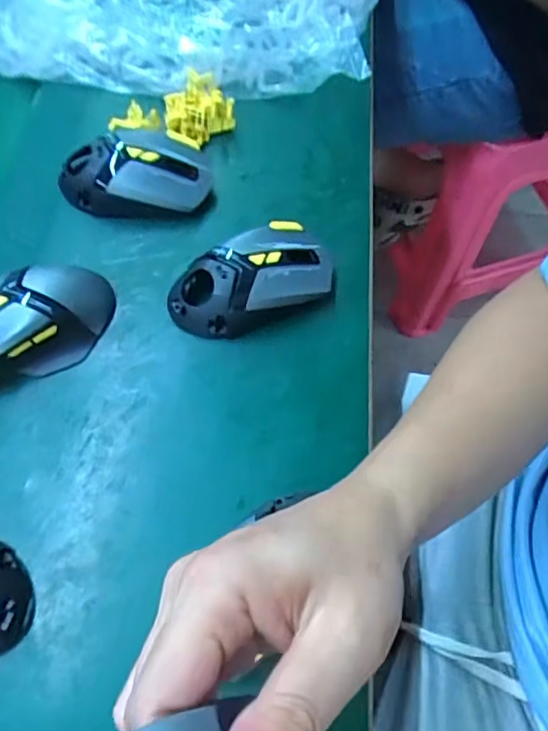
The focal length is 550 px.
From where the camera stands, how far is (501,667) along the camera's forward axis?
0.391 metres

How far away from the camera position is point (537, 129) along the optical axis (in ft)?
2.522

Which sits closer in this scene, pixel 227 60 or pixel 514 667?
pixel 514 667

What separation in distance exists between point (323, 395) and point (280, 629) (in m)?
0.210

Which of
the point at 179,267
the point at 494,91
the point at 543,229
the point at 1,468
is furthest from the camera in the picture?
the point at 543,229

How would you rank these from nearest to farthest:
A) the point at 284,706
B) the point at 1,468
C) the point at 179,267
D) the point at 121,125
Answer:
1. the point at 284,706
2. the point at 1,468
3. the point at 179,267
4. the point at 121,125

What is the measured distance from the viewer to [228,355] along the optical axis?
1.288ft

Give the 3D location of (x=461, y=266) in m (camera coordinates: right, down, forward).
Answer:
(0.341, -0.180, 1.007)

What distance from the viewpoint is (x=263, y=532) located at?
0.202m

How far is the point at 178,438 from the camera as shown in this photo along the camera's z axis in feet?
1.209

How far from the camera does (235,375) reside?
1.270 ft

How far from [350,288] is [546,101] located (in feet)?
1.665

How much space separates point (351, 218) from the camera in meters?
0.433

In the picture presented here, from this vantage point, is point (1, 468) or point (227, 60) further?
point (227, 60)

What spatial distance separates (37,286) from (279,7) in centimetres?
40.0

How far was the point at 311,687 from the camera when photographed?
6.52 inches

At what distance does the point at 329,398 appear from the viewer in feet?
1.260

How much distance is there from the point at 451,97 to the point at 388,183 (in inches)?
10.54

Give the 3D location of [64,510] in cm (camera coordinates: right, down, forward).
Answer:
(-13.1, 9.0, 34.6)

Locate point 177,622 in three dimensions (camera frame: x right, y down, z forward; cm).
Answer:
(-3.0, 8.0, 17.4)

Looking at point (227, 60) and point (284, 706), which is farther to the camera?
point (227, 60)

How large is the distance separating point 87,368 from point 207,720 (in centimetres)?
27.1
